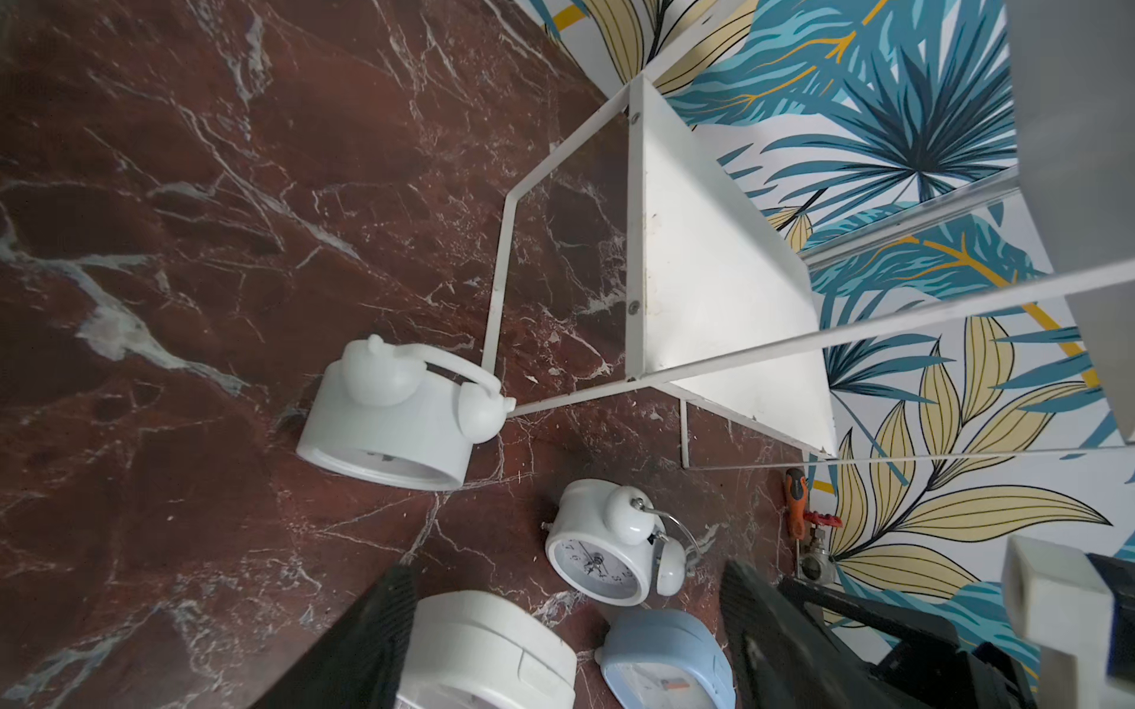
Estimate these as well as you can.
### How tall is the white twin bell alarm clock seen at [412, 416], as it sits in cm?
11.2

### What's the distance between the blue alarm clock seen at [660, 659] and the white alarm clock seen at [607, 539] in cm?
10.1

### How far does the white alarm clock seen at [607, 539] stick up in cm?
9.8

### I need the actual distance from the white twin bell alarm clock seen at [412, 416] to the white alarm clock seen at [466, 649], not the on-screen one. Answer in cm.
10.7

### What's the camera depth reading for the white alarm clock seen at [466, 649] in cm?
18.9

